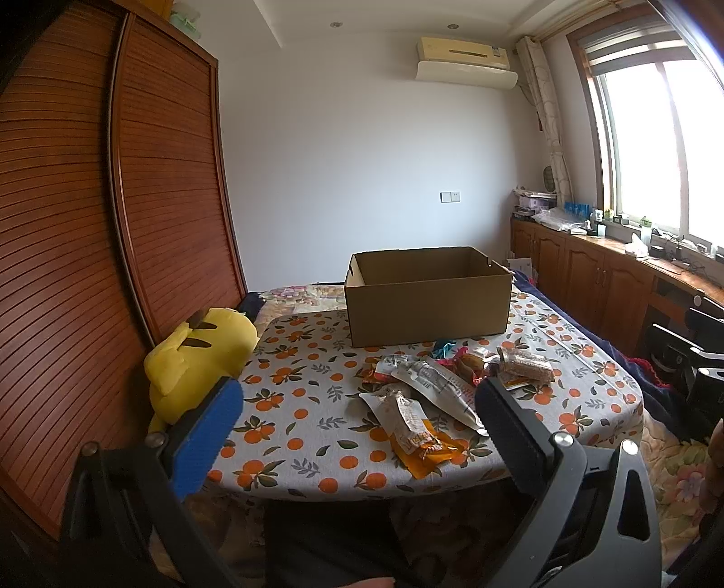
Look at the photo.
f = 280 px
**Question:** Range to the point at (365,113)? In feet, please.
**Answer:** 6.0 ft

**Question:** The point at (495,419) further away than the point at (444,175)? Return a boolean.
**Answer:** false

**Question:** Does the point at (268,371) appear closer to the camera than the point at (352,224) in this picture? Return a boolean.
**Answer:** true

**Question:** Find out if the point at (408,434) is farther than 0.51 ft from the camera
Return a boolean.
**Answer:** true

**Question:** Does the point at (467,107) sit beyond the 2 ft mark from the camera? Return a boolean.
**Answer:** true

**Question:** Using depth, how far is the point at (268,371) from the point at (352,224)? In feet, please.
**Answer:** 6.2 ft

